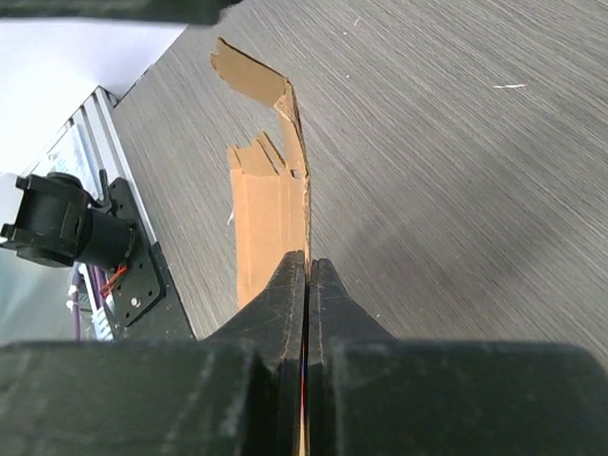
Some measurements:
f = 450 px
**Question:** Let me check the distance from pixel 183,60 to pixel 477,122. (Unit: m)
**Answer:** 0.422 m

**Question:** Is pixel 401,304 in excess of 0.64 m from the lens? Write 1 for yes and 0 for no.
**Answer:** 0

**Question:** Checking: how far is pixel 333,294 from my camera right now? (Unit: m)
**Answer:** 0.107 m

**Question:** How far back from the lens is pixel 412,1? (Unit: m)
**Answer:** 0.430 m

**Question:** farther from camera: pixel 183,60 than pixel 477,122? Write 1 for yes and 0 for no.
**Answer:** 1

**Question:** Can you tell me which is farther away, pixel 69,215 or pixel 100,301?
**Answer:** pixel 100,301

